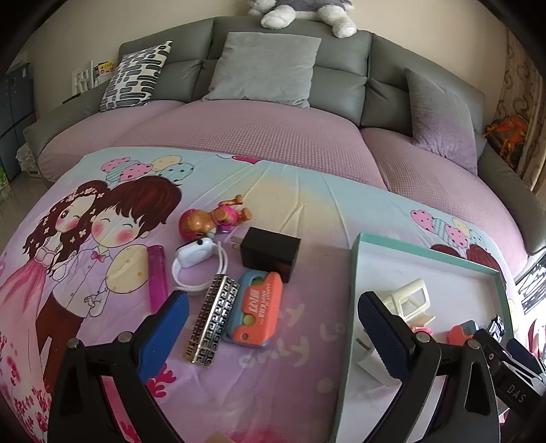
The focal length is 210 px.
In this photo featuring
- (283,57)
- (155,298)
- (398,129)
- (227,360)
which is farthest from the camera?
(398,129)

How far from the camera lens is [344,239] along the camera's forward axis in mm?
243

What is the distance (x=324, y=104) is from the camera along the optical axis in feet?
2.325

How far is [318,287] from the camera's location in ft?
0.659

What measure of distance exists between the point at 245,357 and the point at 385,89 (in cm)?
102.3

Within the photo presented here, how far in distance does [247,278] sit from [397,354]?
0.141 m

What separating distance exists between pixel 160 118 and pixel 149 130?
9.7cm

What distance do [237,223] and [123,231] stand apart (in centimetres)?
14.9

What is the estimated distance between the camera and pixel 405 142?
593mm

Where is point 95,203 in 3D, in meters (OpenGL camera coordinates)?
(-0.277, 0.049, -0.239)

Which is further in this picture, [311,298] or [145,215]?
[145,215]

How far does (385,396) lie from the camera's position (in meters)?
0.123

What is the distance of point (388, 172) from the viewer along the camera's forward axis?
0.458 meters

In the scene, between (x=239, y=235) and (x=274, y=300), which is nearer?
(x=274, y=300)

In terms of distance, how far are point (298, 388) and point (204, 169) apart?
0.320m

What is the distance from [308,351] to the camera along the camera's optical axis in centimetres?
15.9

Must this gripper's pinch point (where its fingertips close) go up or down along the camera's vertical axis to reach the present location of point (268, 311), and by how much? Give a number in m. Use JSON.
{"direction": "down", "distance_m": 0.029}

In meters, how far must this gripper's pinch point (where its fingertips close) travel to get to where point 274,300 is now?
0.048

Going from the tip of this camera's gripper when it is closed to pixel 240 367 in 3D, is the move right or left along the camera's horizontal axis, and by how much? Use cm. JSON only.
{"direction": "left", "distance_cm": 2.6}

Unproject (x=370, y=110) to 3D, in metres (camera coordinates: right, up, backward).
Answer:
(0.422, 0.534, -0.711)

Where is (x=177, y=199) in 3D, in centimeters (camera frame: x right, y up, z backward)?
(-12.8, 4.8, -26.1)

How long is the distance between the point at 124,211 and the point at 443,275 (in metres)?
0.445

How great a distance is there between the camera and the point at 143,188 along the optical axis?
0.886 feet

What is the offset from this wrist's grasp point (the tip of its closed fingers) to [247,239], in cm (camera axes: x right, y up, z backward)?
(-2.2, 3.1, -6.0)

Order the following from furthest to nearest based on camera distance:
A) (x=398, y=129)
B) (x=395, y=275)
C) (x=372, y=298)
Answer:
(x=398, y=129) → (x=395, y=275) → (x=372, y=298)

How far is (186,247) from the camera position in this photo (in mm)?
182

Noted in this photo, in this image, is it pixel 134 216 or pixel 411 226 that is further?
pixel 411 226
